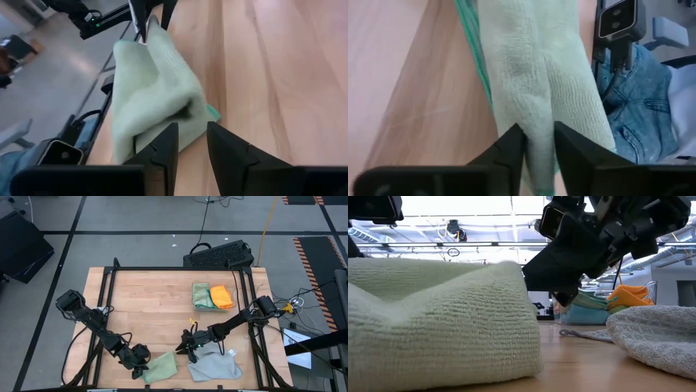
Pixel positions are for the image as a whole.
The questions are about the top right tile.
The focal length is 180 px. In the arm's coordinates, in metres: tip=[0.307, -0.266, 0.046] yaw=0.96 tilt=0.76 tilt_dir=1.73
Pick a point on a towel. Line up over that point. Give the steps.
Towel: pixel (538, 92)
Where the gripper would land: (539, 130)
Gap right in the image: about -0.005 m
Gap up in the image: about 0.022 m
Image right, in the arm's axes = (cos(yaw), sin(yaw)) = (cos(0.96), sin(0.96)) = (0.574, 0.819)
Image up, in the arm's axes = (-sin(yaw), cos(yaw)) = (-0.819, 0.574)
Move = gap right * image right + gap up * image up = -0.005 * (0.574, 0.819) + 0.022 * (-0.819, 0.574) = (-0.021, 0.009) m
Goal = tip + move = (0.307, -0.266) + (-0.021, 0.009) = (0.286, -0.257) m
Length of the move = sqrt((-0.021)^2 + 0.009^2) = 0.023 m
Lined up already (within 0.02 m)? 0.023 >= 0.02, so no
